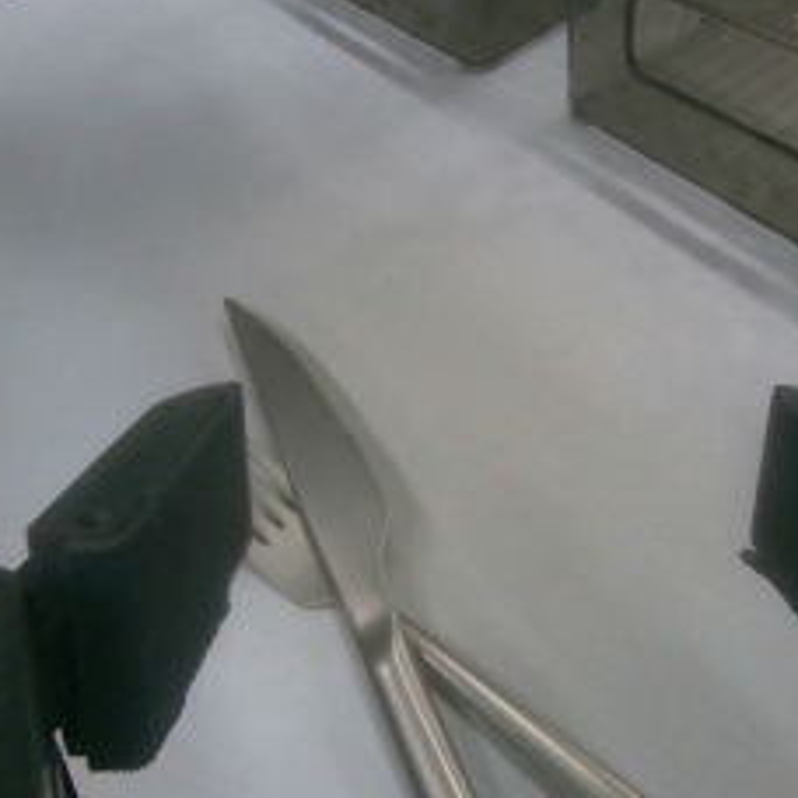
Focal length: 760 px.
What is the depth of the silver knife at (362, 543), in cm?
18.1
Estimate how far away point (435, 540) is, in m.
0.194
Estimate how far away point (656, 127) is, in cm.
25.8
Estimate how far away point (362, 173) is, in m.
0.290
